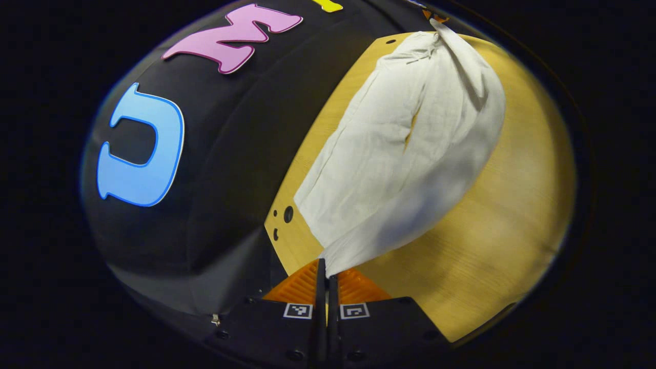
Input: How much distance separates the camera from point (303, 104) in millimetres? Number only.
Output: 458
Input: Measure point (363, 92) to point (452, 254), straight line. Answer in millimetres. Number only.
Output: 459
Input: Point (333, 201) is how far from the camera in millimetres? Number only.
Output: 338
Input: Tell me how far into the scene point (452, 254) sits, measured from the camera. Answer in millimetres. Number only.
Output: 144
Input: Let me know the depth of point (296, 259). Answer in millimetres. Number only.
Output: 372
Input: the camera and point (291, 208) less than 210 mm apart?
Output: No
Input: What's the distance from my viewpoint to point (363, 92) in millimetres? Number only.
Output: 374
